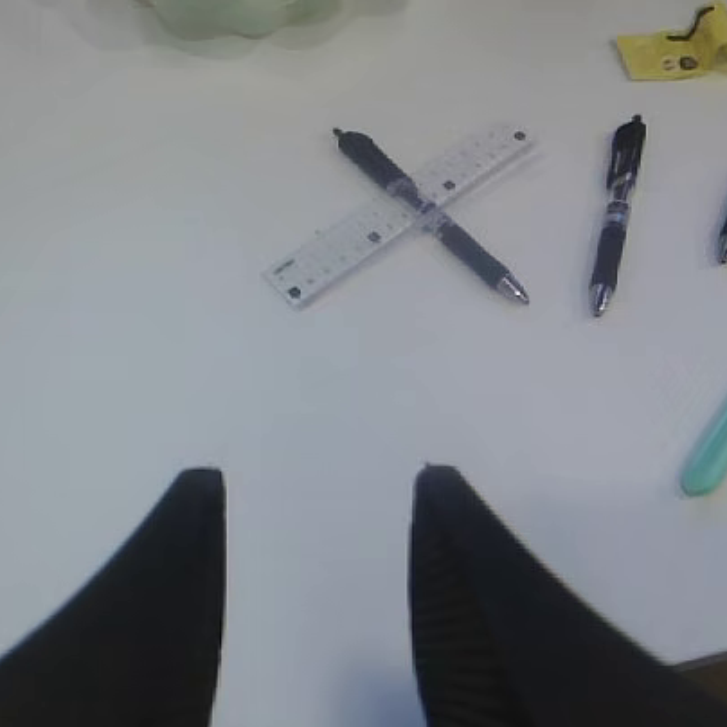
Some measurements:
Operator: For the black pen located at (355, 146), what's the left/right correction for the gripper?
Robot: 0.024m right
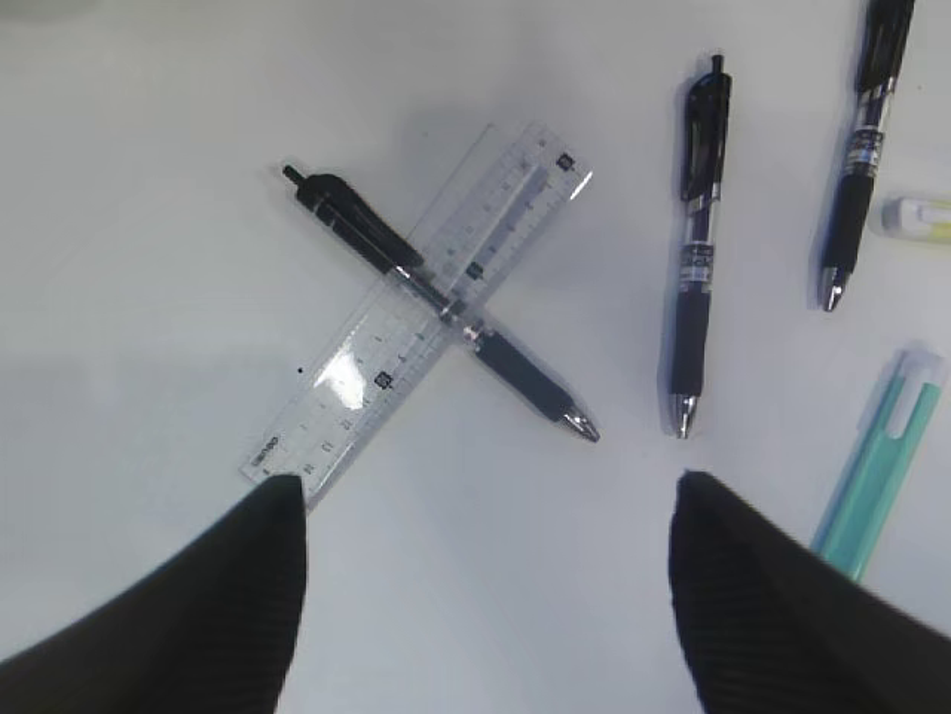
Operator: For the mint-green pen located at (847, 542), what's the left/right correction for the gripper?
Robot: 0.133m right
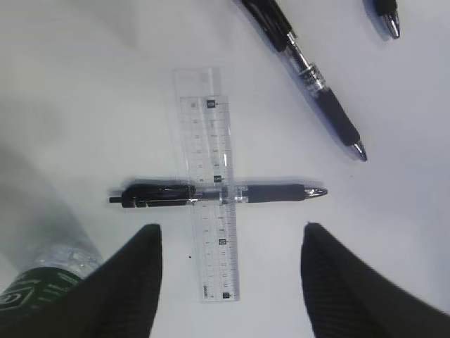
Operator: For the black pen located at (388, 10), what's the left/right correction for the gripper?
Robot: 0.089m right
